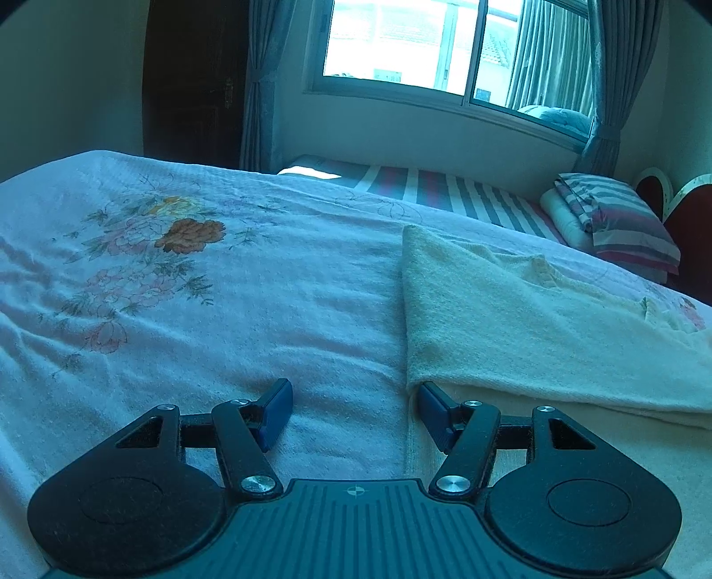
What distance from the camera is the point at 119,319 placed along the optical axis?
16.3 cm

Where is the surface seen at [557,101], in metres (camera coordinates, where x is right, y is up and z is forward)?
(1.861, 1.907, 2.194)

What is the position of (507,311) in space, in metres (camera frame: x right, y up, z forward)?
(0.097, -0.001, 0.196)

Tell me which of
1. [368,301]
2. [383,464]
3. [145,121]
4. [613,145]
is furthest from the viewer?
[145,121]

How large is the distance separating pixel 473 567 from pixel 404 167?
186.0 cm

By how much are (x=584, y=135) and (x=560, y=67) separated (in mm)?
1407

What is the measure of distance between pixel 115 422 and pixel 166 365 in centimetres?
4.1

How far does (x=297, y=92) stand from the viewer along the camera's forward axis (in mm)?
1523

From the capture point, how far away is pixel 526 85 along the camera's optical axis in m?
2.24

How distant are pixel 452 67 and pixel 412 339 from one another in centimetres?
188.5

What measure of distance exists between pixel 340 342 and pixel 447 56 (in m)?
1.91

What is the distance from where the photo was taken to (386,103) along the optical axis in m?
1.51

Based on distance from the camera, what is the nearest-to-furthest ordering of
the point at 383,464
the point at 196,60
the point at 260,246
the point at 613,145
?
1. the point at 383,464
2. the point at 260,246
3. the point at 613,145
4. the point at 196,60

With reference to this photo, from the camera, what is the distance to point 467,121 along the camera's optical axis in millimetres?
1487

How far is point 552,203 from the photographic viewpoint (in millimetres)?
1373

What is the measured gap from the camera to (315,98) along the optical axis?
5.041ft

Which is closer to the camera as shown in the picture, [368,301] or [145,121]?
[368,301]

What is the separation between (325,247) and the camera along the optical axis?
25.5cm

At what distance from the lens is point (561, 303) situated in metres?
0.22

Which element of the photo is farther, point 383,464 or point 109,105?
point 109,105

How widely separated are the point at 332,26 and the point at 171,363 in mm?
2004

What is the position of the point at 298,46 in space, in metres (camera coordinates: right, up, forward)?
(-0.305, 1.404, 1.357)

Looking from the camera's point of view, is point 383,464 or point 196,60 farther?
point 196,60
